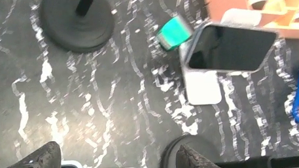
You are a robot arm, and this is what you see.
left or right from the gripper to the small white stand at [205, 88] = Right
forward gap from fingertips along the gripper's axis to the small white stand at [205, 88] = 26.5 centimeters
